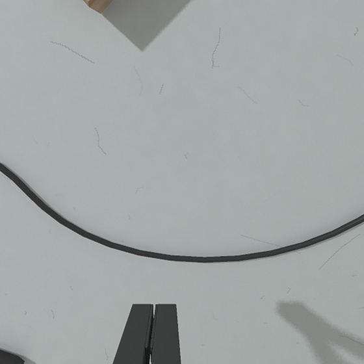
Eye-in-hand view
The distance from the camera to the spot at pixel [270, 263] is 20.7 centimeters.
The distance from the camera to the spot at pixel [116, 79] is 16.1 centimeters.
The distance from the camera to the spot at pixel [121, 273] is 21.2 centimeters.
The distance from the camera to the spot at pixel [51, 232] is 19.9 centimeters.
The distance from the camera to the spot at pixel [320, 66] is 15.8 centimeters.
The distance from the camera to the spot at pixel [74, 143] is 17.5 centimeters.
